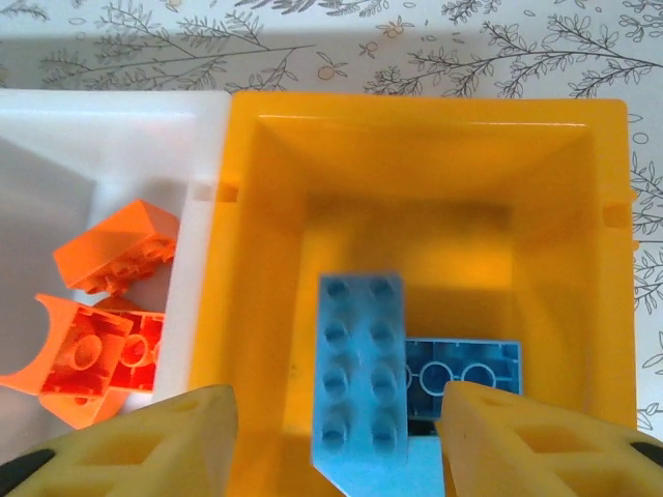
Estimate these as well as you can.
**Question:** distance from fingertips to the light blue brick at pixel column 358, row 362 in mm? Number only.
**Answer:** 48

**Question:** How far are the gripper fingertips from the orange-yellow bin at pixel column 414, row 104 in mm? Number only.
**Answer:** 89

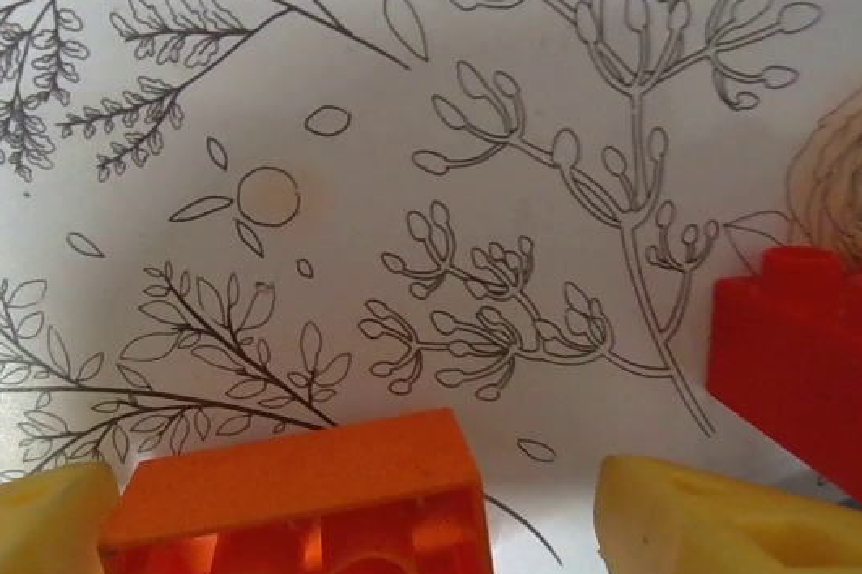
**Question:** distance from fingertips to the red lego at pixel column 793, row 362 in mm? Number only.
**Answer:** 63

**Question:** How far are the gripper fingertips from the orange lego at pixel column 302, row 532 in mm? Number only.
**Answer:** 12

